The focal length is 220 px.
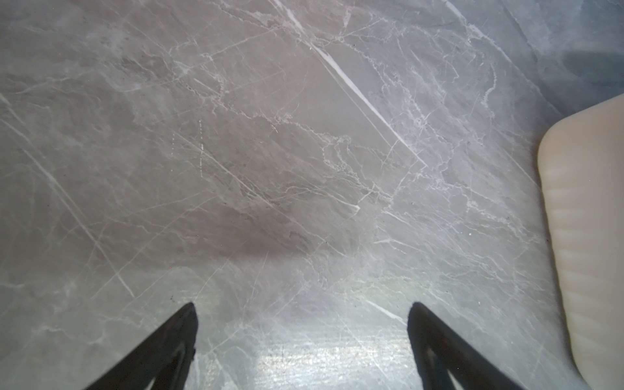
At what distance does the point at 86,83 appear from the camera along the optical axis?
0.15 meters

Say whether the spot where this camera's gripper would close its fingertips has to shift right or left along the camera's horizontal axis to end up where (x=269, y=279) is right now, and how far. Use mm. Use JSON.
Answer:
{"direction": "left", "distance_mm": 28}

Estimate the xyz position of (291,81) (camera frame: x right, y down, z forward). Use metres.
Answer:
(-0.014, -0.082, 0.173)

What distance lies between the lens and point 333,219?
0.539 ft

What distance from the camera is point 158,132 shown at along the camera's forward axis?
15.5 centimetres

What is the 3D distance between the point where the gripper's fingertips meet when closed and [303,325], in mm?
68

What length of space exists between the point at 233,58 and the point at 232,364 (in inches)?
8.06

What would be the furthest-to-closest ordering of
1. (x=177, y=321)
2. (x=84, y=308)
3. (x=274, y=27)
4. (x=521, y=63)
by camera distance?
(x=521, y=63), (x=274, y=27), (x=84, y=308), (x=177, y=321)

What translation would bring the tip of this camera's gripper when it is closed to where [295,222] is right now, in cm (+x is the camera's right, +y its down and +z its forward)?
(-1.0, -3.0, 6.5)

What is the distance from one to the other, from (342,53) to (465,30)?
12.5 centimetres

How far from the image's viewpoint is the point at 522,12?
215 mm

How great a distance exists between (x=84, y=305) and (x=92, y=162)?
0.284 feet

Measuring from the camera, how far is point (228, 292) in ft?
0.49

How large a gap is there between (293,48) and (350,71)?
4.9cm

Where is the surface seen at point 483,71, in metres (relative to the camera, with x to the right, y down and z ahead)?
(0.160, -0.104, 0.200)

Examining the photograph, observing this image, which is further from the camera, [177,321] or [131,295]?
[131,295]

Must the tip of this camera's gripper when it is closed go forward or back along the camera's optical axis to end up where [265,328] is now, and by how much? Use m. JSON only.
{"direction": "forward", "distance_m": 0.054}

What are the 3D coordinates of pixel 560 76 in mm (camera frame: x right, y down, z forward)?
(245, -105, 211)

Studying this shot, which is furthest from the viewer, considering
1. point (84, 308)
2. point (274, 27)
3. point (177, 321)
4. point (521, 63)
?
point (521, 63)

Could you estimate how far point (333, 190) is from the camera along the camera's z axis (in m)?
0.17

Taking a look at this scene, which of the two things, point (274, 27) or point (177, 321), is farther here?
point (274, 27)

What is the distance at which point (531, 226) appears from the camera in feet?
0.61

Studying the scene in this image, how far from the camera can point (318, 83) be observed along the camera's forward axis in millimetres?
175

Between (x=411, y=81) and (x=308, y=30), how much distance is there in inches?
3.78

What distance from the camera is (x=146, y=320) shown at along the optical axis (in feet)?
0.46

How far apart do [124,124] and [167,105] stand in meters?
0.03

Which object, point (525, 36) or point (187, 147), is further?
point (525, 36)
